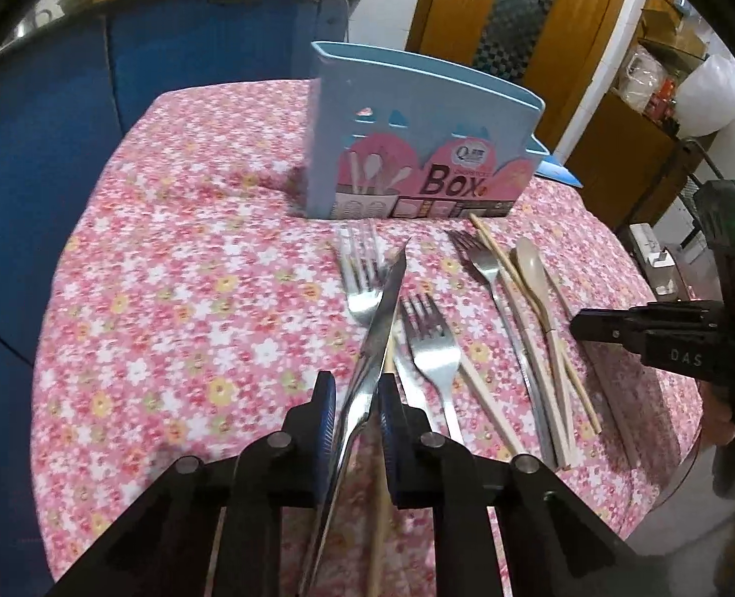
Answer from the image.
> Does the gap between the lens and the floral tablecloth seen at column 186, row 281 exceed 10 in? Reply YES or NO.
NO.
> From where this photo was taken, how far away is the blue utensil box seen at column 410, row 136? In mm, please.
162 mm.
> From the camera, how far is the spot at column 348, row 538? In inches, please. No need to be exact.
4 in.
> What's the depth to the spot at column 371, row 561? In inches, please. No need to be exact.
4 in.
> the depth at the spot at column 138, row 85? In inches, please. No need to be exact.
13 in.
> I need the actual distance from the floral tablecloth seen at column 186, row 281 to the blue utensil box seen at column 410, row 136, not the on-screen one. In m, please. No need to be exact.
0.15 m.
